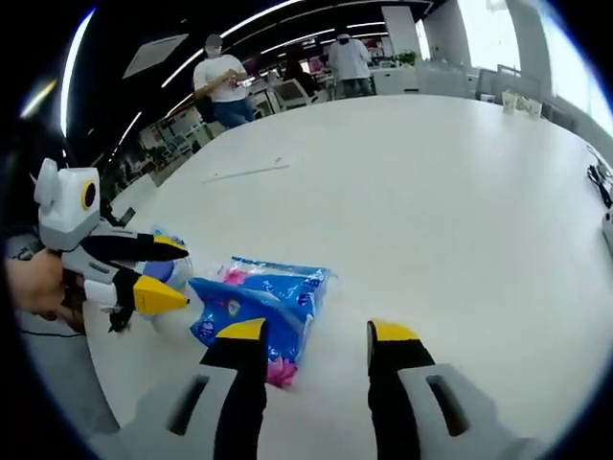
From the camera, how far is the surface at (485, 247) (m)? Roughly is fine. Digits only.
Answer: 0.15
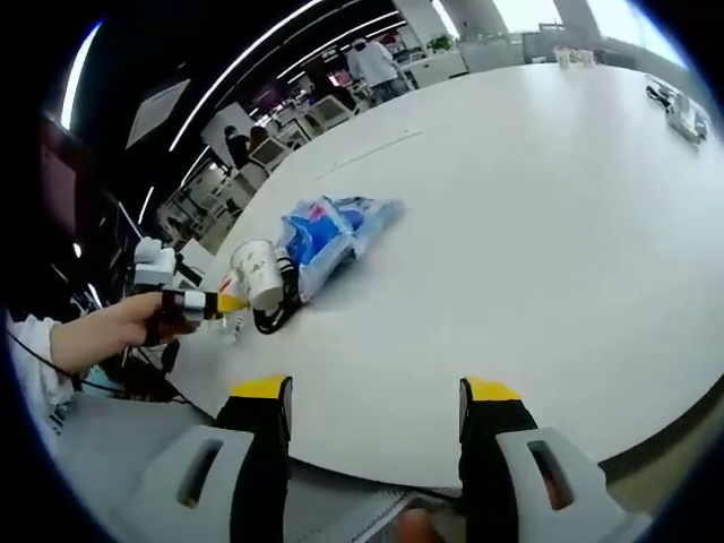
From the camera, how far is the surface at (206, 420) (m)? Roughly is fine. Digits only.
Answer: 0.27
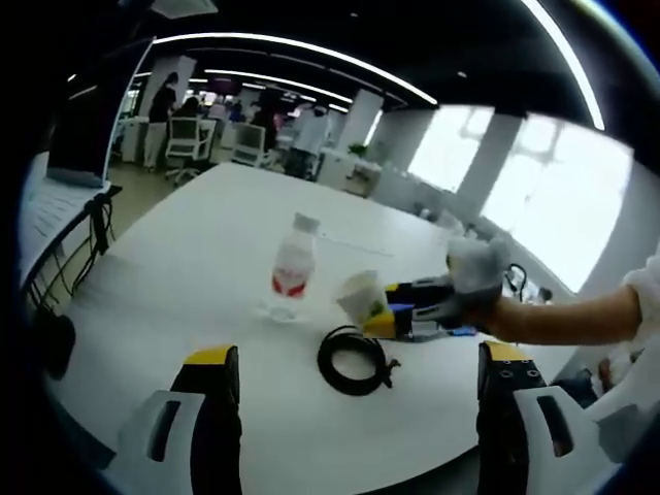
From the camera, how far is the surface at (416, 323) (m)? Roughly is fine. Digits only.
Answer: 0.24
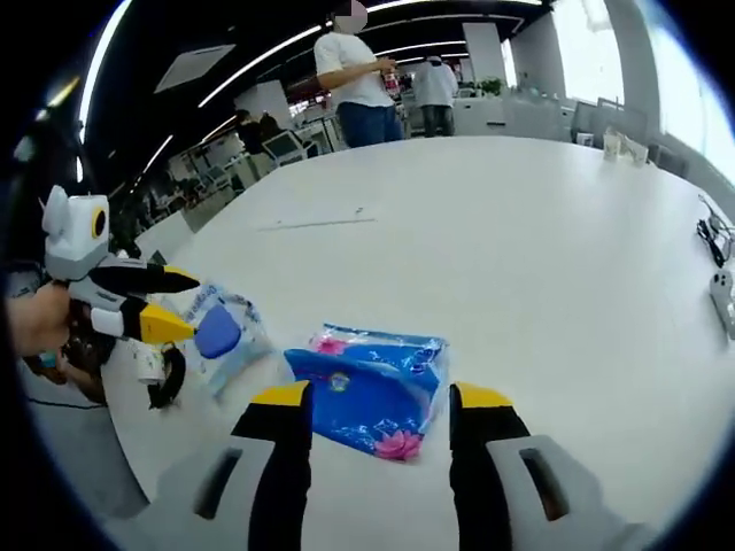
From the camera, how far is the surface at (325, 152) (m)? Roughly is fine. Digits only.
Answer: 3.07
